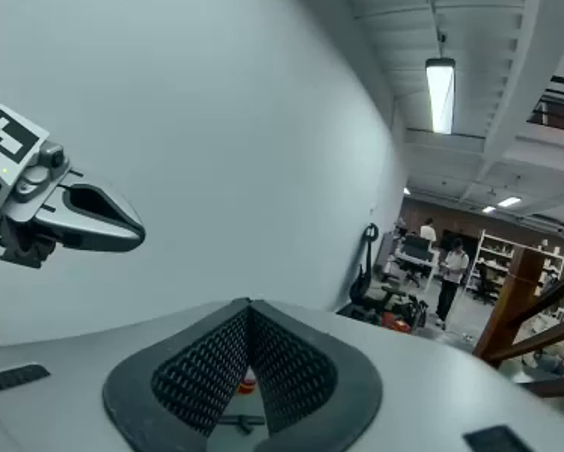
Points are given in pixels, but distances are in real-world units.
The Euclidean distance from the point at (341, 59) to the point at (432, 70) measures 0.61 meters.
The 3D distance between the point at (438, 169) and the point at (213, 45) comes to 5.23 meters.
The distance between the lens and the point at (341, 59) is 1.22 meters.
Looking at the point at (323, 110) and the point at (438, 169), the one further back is the point at (438, 169).
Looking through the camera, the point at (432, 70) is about 1.15 meters away.
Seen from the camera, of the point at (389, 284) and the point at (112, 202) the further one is the point at (389, 284).
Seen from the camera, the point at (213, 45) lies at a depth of 0.60 meters.
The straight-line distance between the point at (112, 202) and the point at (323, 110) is 1.27 meters.
